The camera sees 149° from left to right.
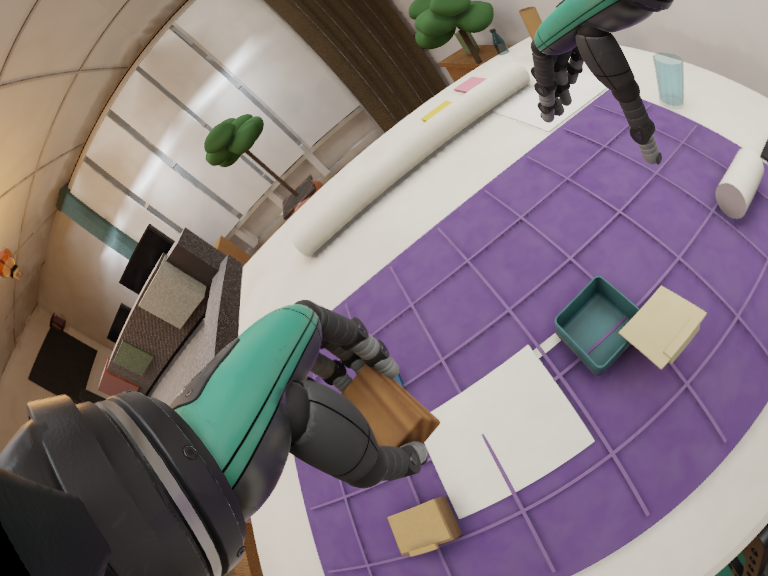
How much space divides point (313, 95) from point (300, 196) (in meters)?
1.09

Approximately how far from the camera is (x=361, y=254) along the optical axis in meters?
0.79

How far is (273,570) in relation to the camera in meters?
0.43

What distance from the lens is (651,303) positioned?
0.887 ft

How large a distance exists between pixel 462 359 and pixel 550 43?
44.2 centimetres

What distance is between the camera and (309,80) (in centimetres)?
228.7

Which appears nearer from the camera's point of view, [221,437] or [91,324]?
[221,437]

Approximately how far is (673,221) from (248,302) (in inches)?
51.16

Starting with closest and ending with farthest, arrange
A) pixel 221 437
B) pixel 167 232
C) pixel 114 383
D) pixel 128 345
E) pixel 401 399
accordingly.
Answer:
pixel 221 437 → pixel 401 399 → pixel 128 345 → pixel 114 383 → pixel 167 232

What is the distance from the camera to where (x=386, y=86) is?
96.56 inches

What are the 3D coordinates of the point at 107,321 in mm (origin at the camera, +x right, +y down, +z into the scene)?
(-4363, 529, 3207)

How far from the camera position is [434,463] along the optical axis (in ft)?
1.30

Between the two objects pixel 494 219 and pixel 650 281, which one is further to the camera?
pixel 494 219

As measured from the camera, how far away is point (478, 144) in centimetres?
74.1

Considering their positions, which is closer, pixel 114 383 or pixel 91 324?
pixel 114 383

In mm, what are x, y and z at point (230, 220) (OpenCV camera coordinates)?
(-1710, -752, 2939)

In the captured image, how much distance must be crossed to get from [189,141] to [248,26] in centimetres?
125.6

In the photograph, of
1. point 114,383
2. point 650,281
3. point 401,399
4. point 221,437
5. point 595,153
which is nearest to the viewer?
point 221,437

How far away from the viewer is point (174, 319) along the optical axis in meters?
1.70

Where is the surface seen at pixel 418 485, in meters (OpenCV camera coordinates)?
(0.054, 0.311, 0.393)

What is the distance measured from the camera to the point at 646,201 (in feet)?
1.22

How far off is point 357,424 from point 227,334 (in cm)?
147.0

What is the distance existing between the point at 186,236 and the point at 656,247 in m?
2.17
